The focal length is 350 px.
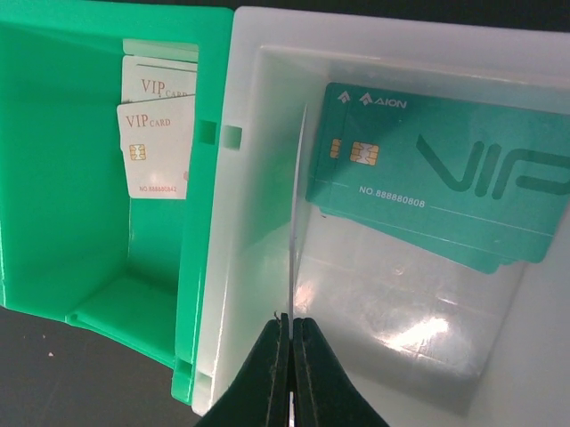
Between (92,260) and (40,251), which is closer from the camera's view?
(40,251)

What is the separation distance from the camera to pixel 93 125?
0.19 metres

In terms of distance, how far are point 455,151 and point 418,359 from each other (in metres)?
0.11

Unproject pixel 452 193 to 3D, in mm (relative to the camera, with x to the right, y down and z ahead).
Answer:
(68, -8, 137)

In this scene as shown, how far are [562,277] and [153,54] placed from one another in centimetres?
20.0

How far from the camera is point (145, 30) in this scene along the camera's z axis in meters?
0.11

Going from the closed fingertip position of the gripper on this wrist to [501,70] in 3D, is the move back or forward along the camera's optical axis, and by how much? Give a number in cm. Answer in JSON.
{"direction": "back", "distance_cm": 2.1}

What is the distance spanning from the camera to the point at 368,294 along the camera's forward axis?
177mm

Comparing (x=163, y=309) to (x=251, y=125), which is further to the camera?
(x=163, y=309)

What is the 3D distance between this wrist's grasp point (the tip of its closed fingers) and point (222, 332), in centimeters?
3.5

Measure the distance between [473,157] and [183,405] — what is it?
0.819 feet

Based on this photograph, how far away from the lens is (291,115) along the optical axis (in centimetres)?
12.2

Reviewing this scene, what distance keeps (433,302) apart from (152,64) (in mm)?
187

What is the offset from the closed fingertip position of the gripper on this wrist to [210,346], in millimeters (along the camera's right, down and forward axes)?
(-28, 14, 28)

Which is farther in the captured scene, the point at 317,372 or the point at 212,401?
the point at 212,401

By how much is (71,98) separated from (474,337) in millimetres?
227

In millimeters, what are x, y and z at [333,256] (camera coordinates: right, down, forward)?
(27, 22, 180)

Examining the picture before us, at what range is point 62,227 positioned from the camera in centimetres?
18.6

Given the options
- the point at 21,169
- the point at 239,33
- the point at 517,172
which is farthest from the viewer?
the point at 21,169

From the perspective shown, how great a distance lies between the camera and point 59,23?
0.398ft

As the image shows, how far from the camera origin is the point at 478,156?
5.17 inches

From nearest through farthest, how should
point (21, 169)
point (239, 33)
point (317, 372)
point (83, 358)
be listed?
point (317, 372) < point (239, 33) < point (21, 169) < point (83, 358)

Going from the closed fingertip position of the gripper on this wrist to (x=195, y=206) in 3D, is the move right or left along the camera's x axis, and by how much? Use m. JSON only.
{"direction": "left", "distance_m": 0.031}

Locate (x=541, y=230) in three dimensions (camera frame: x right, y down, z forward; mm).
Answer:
(97, 6, 129)

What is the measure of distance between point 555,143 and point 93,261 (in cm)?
23.6

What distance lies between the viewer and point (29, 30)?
5.61 inches

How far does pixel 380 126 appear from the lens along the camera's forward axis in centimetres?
14.2
